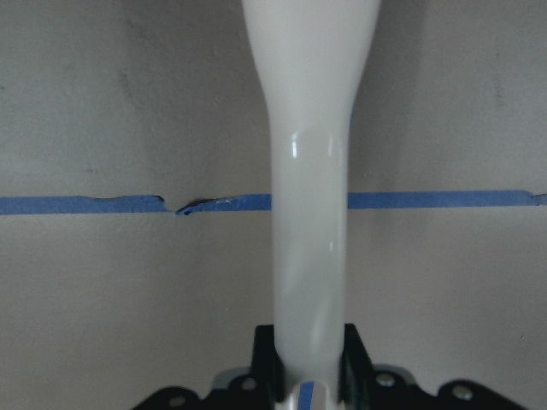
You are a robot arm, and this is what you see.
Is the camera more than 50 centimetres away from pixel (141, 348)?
no
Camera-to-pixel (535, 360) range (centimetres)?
The depth is 29.2 centimetres.
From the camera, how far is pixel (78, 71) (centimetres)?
Looks like 16.0 centimetres.
